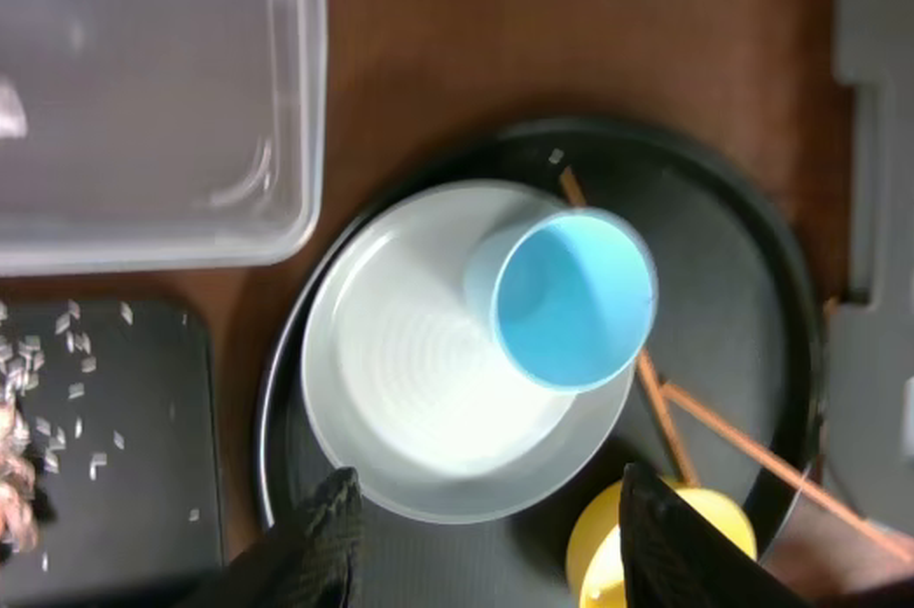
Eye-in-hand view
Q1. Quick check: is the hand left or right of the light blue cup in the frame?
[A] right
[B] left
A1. B

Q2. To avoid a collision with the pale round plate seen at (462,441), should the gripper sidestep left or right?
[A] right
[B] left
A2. A

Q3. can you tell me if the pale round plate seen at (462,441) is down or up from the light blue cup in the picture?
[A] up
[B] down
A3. B

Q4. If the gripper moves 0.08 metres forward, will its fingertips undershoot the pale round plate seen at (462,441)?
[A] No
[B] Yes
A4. B

